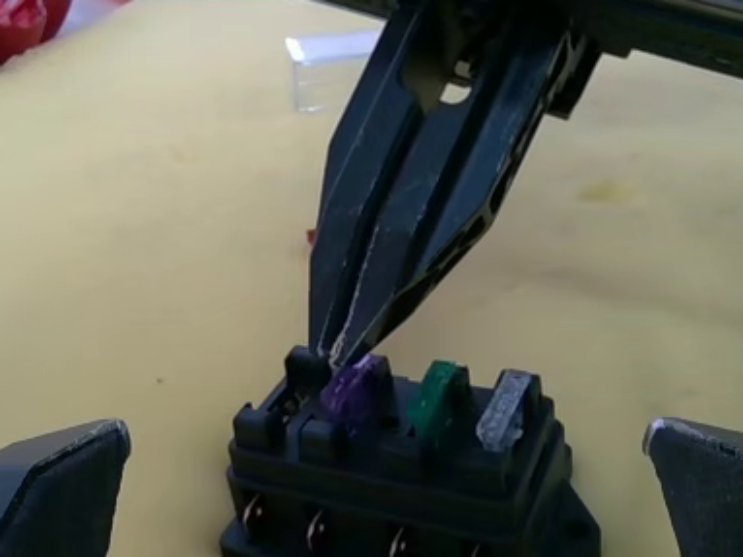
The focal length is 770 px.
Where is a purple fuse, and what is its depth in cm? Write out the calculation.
Pixel: (350, 394)
Endpoints: (337, 422), (370, 356)
Apparent span = sqrt((370 - 337)^2 + (422 - 356)^2) = 74 px
Physical span: about 1.5 cm
Depth = focal length * physical span / apparent span = 770 * 1.5 / 74 = 15.6 cm
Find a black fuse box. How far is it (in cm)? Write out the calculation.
Pixel: (388, 511)
Endpoints: (230, 470), (592, 518)
Apparent span = sqrt((592 - 230)^2 + (518 - 470)^2) = 365 px
Physical span: about 7.4 cm
Depth = focal length * physical span / apparent span = 770 * 7.4 / 365 = 15.6 cm
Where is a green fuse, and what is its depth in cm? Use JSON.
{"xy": [445, 385], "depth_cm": 14.5}
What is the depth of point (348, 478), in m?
0.146
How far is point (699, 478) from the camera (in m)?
0.090
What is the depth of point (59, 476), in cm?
8.0
